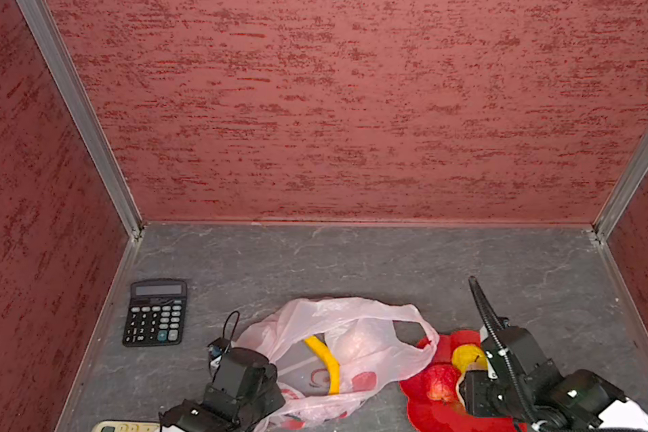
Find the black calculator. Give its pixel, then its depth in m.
(156, 314), 1.039 m
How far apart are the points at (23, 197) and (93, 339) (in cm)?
36.0
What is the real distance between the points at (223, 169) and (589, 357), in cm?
90.0
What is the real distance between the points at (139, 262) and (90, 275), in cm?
11.0
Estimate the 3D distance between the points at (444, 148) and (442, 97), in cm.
13.1
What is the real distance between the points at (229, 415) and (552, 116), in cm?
87.2
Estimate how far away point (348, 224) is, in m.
1.254
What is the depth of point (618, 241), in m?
1.234
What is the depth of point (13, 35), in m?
0.831
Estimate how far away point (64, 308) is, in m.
0.969
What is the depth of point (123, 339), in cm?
101.2
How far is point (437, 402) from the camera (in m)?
0.922
